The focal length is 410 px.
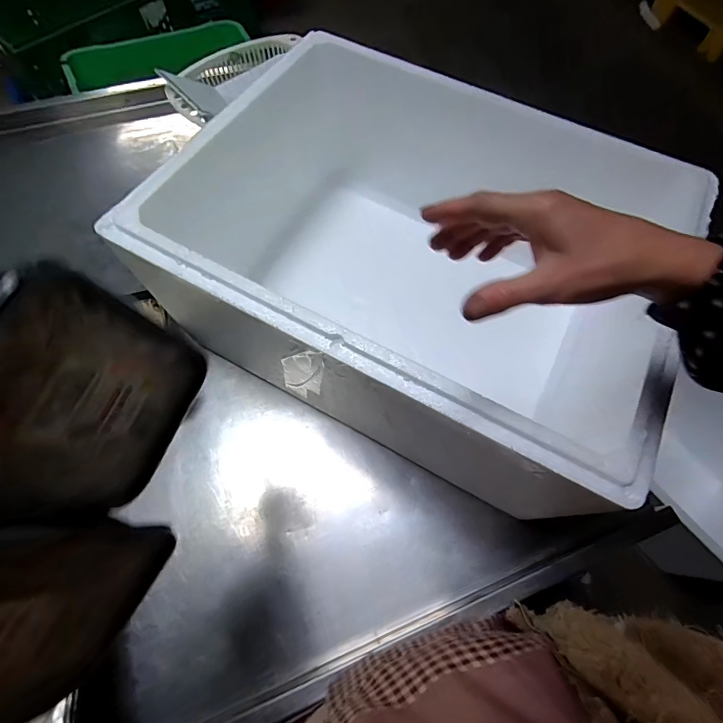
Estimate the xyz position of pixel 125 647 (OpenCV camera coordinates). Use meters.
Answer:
(-0.254, 0.308, 0.471)

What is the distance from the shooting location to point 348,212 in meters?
0.68

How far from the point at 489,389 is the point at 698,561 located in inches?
37.01

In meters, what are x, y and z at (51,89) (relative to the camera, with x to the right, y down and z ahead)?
(-1.011, -0.892, 1.334)

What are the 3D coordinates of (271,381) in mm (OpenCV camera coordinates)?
(-135, 29, 623)

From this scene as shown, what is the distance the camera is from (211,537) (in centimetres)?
54.4

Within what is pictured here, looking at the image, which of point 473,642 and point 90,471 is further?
point 473,642

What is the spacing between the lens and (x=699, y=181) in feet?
1.41

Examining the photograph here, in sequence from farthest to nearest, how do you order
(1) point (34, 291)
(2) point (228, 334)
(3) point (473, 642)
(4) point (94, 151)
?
(4) point (94, 151) → (2) point (228, 334) → (3) point (473, 642) → (1) point (34, 291)

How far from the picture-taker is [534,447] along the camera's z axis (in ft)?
1.09

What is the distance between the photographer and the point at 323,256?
27.61 inches

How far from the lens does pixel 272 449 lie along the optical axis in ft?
1.93

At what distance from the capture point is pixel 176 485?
1.839 feet

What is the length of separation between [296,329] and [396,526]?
324 mm

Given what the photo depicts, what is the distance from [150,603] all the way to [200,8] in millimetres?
2034

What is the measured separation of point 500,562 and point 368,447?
222 millimetres

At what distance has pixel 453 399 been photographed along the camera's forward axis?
1.130 ft

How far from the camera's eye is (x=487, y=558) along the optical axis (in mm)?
527

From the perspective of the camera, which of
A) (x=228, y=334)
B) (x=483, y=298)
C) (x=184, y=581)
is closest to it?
(x=483, y=298)

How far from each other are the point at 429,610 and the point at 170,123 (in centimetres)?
96.0

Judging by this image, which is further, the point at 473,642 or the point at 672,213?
the point at 672,213

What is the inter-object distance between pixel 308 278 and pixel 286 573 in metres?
0.45

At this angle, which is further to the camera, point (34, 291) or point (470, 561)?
point (470, 561)
